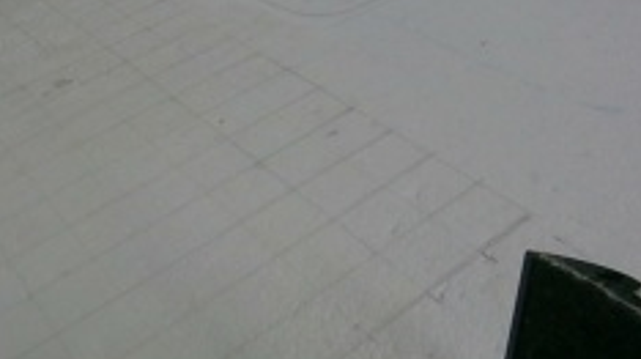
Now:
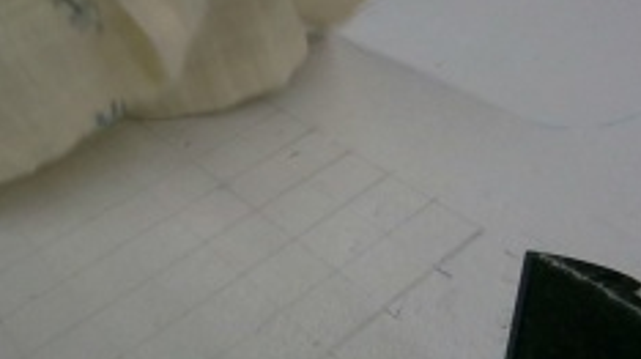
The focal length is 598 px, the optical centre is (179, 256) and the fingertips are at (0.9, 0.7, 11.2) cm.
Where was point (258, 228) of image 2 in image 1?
[295, 208]
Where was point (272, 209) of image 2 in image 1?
[310, 188]
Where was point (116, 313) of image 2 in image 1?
[149, 291]
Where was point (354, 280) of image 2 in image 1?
[396, 263]
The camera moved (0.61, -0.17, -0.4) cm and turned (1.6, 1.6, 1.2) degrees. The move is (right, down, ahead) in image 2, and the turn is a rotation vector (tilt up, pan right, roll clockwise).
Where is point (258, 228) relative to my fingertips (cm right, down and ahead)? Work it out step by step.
Match in image 1: (295, 208)
Lens distortion: small
Without the rotation = (295, 208) rotated by (-1.6, -1.6, -1.2) degrees = (277, 223)
Shift in x = 277 - 258 = 19 px
Pixels from centre = 277 - 179 = 98 px
Depth = (focal length × move right - pixels from centre × move ahead) / shift = (598 × 0.61 - 98 × (-0.4)) / 19 = (364.78 - (-39.2)) / 19 = 403.98 / 19 = 21.3 cm
Right of the camera = (x - centre x) × depth / focal length = (258 - 179) × 21.3 / 598 = 2.8 cm
Down from the camera = (y - centre y) × depth / focal length = (228 - 256) × 21.3 / 598 = -1.0 cm
Offset = (right, down, depth) - fingertips = (2.8, -1.0, 21.3) - (0.9, 0.7, 11.2) = (1.9, -1.7, 10.1) cm
Would the fingertips close on that exact spot? no
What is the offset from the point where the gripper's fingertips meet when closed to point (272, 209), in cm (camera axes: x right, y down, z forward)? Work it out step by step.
Match in image 1: (310, 188)
Lens distortion: small
Without the rotation = (310, 188) rotated by (-1.6, -1.6, -1.2) degrees = (291, 203)
Shift in x = 291 - 272 = 19 px
Pixels from centre = 291 - 179 = 112 px
Depth = (focal length × move right - pixels from centre × move ahead) / shift = (598 × 0.61 - 112 × (-0.4)) / 19 = (364.78 - (-44.8)) / 19 = 409.58 / 19 = 21.6 cm
Right of the camera = (x - centre x) × depth / focal length = (272 - 179) × 21.6 / 598 = 3.4 cm
Down from the camera = (y - centre y) × depth / focal length = (209 - 256) × 21.6 / 598 = -1.7 cm
Offset = (right, down, depth) - fingertips = (3.4, -1.7, 21.6) - (0.9, 0.7, 11.2) = (2.5, -2.4, 10.4) cm
Would the fingertips close on that exact spot? no
